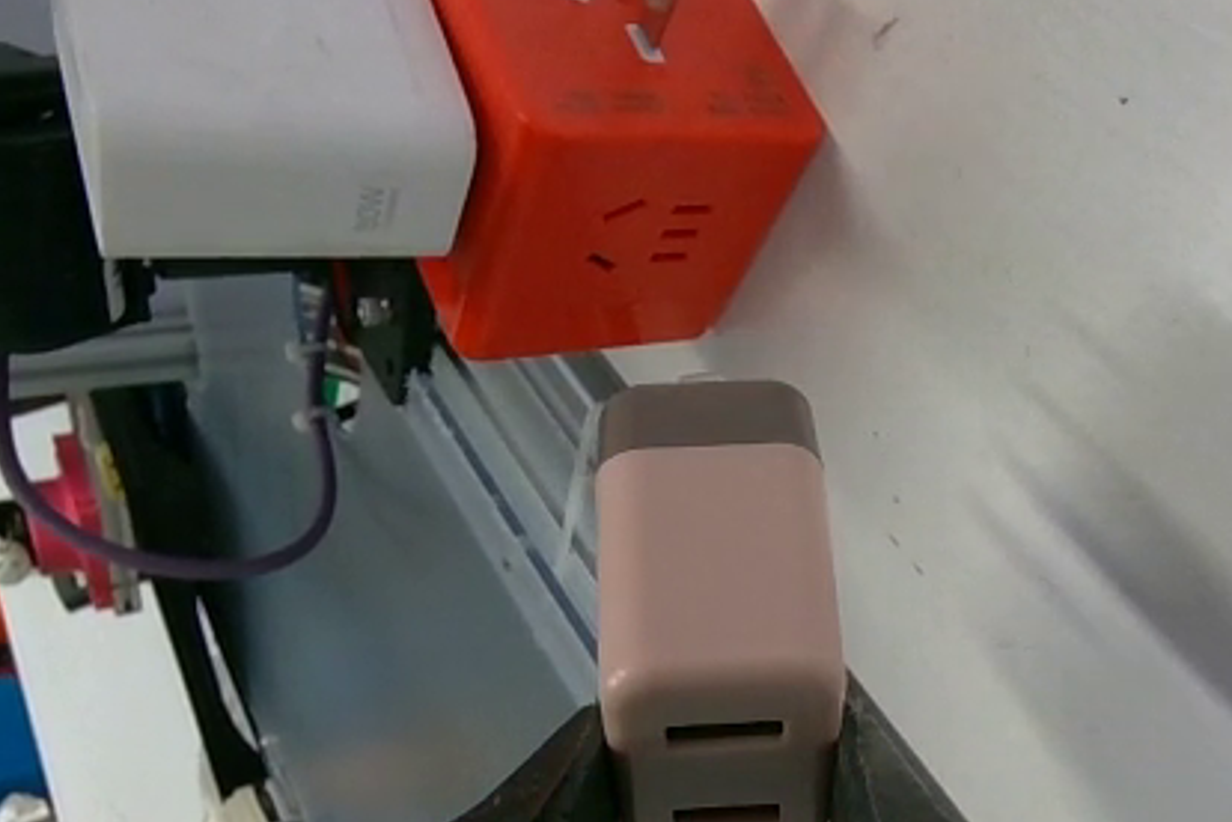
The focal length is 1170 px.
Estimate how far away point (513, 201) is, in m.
0.196
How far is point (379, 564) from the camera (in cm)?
50.8
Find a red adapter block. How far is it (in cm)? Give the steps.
Pixel: (635, 180)
Endpoints: (478, 123), (817, 111)
Apparent size = √((817 - 478)² + (123 - 111)²) = 339 px
Real size ≈ 6.1 cm
Depth = focal length × real size / apparent size = 1170 × 6.1 / 339 = 21.1 cm
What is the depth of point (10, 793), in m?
2.485
